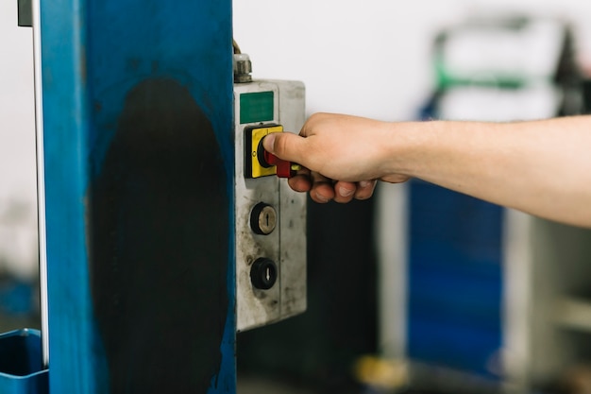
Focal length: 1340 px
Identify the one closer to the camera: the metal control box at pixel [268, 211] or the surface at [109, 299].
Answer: The surface at [109, 299], I think.
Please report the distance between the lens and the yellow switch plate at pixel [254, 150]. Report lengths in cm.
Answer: 161.7 cm, roughly.
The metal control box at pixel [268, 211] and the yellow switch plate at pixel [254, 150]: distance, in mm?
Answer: Best guess: 89 mm.
